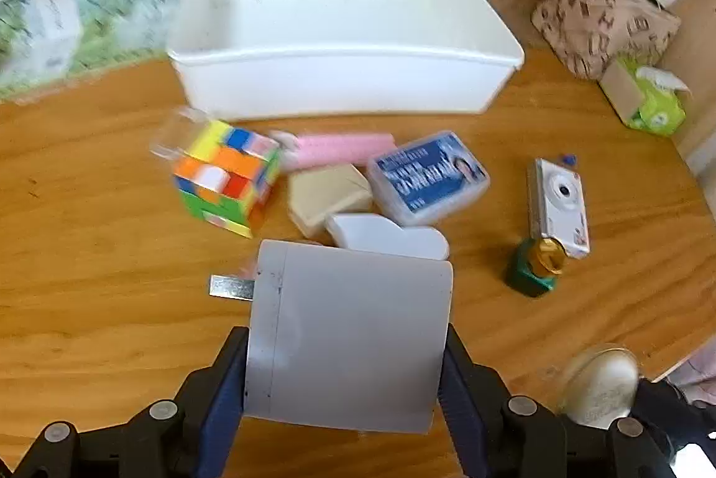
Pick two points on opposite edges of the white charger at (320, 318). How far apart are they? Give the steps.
Real size: about 5.6 cm
Opposite edges: (251, 311), (447, 331)
Size in the image = sqrt((447 - 251)^2 + (331 - 311)^2) = 197 px
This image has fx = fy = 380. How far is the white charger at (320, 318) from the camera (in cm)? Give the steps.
Depth = focal length * real size / size in the image = 380 * 5.6 / 197 = 10.8 cm
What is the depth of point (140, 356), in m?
0.235
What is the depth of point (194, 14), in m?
0.317
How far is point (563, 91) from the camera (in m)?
0.426
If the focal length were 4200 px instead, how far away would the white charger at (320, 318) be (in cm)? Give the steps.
Depth = focal length * real size / size in the image = 4200 * 5.6 / 197 = 119.4 cm
